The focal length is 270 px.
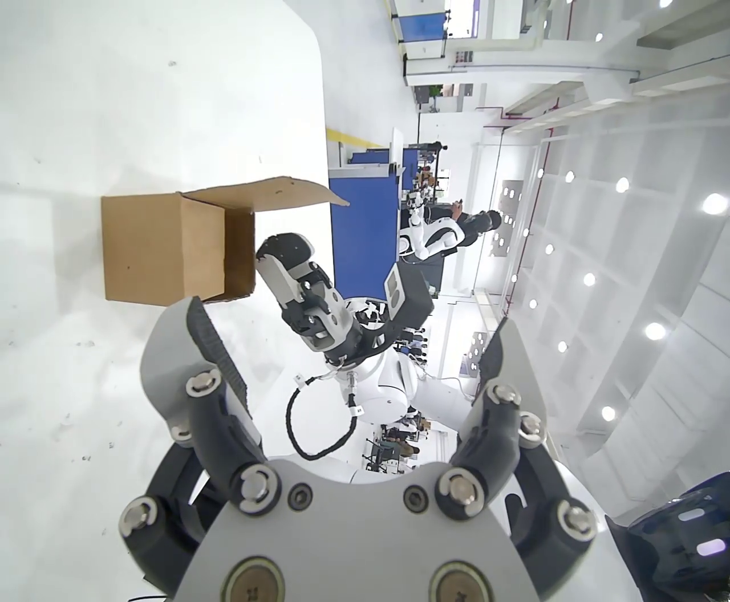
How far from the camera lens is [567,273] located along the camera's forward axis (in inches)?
247.88

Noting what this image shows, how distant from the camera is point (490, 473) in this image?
0.06m

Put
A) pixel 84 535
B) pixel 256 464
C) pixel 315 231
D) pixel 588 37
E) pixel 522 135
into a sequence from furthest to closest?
pixel 522 135 → pixel 588 37 → pixel 315 231 → pixel 84 535 → pixel 256 464

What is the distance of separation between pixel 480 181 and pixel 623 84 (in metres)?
3.22

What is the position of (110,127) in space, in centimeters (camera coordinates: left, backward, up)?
(18.9, -19.5, 14.0)

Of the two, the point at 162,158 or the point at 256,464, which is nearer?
the point at 256,464

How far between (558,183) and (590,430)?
19.372 feet

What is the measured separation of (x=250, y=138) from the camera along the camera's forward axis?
363 mm

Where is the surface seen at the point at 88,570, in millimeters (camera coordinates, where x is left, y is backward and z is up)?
(221, -191, -217)

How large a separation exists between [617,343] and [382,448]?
17.136ft

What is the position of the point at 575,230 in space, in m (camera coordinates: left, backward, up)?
(-5.082, -6.090, 1.806)

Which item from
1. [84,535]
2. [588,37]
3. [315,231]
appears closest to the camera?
[84,535]

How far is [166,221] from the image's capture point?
19.6 cm

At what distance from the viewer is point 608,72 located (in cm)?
459.3

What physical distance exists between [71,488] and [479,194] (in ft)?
27.53

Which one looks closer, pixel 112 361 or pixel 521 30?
pixel 112 361

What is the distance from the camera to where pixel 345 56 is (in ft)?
8.62

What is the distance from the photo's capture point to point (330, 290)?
1.005ft

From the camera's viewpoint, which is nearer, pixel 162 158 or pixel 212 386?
pixel 212 386

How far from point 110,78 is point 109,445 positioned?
29.4cm

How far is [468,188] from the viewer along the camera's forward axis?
23.340 ft

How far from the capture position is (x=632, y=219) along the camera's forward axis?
4.88m

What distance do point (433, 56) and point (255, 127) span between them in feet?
23.18
